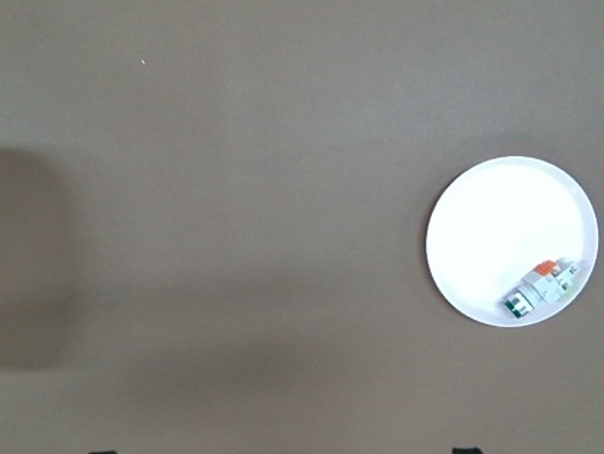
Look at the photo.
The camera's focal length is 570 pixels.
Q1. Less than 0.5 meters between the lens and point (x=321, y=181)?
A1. No.

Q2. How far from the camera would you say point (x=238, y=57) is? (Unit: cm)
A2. The depth is 61.8 centimeters.

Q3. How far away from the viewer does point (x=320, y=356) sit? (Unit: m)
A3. Its depth is about 0.638 meters.

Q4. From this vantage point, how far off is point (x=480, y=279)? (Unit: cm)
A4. The camera is 61.6 centimeters from point (x=480, y=279).

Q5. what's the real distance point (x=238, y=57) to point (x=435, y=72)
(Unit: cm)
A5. Just about 21.2 centimeters.

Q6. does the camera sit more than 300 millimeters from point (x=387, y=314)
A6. Yes.

